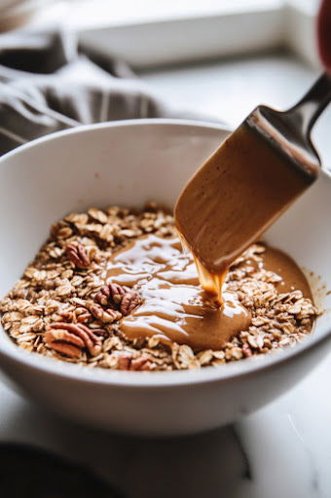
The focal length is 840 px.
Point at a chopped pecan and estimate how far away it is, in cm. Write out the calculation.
Pixel: (72, 339)
Opposite edges: (45, 334), (100, 345)
Size in the image = √((100 − 45)² + (345 − 334)²) = 56 px
Actual size ≈ 3.0 cm
Depth = focal length × actual size ÷ size in the image = 840 × 3.0 ÷ 56 = 45.0 cm
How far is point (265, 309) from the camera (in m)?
0.482
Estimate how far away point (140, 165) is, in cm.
56.4
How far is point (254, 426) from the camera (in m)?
0.435
